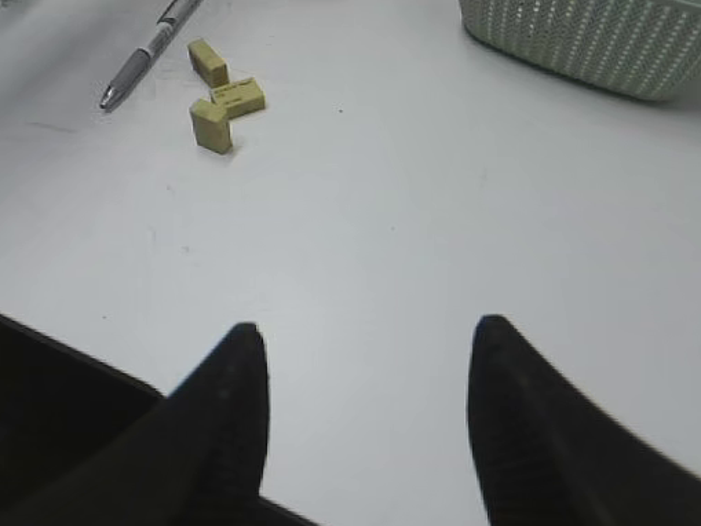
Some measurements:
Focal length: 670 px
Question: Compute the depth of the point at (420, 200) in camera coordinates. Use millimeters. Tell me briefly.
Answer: The point at (420, 200) is at a depth of 420 mm.

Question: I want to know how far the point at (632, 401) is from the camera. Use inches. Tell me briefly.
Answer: The estimated depth of the point at (632, 401) from the camera is 13.8 in.

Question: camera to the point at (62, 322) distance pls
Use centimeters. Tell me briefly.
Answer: The distance between the lens and the point at (62, 322) is 37.4 cm.

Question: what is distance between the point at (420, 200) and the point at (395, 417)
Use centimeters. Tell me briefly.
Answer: Measured point to point, the point at (420, 200) and the point at (395, 417) are 14.0 cm apart.

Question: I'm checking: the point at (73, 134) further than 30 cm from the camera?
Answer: yes

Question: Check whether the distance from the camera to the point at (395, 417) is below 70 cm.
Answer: yes

